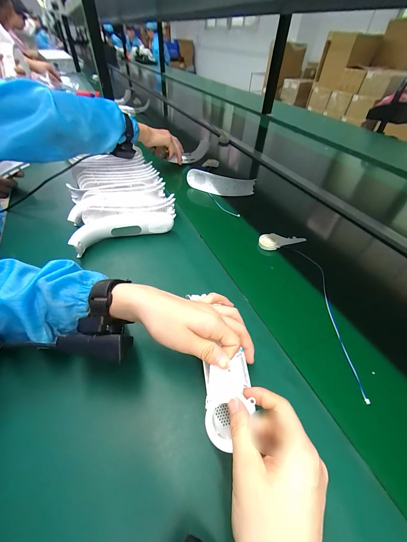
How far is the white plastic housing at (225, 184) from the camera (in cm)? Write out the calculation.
Endpoints: (186, 178), (253, 191)
Physical size ~ 20.0 cm
Size in the image = sqrt((253 - 186)**2 + (191 - 178)**2) = 68 px
Focal length ~ 220 px
Distance = focal length * physical size / size in the image = 220 * 20.0 / 68 = 64.7 cm
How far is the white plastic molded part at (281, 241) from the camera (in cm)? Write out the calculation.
Endpoints: (258, 240), (305, 240)
Physical size ~ 10.5 cm
Size in the image = 305 - 258 = 47 px
Distance = focal length * physical size / size in the image = 220 * 10.5 / 47 = 49.1 cm
